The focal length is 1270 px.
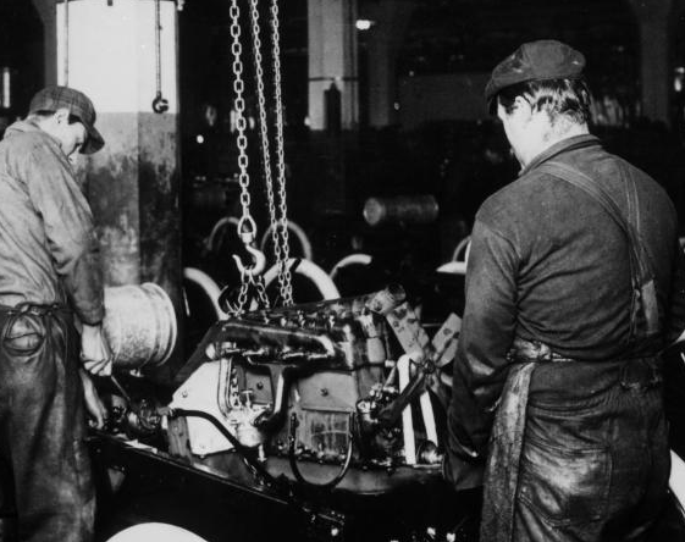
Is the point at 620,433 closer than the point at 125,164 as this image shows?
Yes

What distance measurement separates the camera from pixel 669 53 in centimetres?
1981

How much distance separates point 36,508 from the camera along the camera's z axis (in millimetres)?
3652

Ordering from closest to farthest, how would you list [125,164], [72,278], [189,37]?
1. [72,278]
2. [125,164]
3. [189,37]

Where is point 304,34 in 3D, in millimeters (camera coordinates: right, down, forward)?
(-780, -4640, 25773)

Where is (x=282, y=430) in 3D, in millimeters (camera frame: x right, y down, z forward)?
(-181, 483, 3844)

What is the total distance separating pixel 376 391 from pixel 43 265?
3.43 feet

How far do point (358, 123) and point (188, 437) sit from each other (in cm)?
1343

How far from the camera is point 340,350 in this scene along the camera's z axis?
364cm

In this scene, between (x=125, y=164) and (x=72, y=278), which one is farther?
(x=125, y=164)

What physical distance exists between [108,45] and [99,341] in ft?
8.94

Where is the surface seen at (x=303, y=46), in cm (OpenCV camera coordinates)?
(-79, -435, 2546)

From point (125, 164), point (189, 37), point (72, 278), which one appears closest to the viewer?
point (72, 278)

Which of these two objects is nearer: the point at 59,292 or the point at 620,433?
the point at 620,433

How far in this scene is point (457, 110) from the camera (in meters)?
28.5

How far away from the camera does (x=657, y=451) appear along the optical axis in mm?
2745

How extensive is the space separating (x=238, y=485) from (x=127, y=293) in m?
2.72

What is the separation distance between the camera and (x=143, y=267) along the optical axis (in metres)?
6.22

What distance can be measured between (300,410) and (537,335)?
1.28 metres

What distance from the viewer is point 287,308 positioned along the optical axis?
4021mm

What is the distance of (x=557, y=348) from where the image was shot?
2.65 meters

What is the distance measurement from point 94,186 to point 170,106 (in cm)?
54

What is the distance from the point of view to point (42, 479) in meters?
3.64
